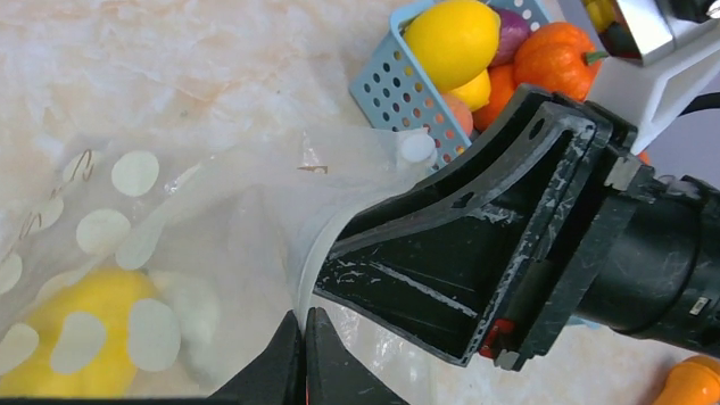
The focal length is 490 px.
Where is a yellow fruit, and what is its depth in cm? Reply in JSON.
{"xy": [450, 35], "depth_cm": 37.0}
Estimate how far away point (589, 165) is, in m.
0.153
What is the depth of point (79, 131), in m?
0.331
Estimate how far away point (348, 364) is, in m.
0.101
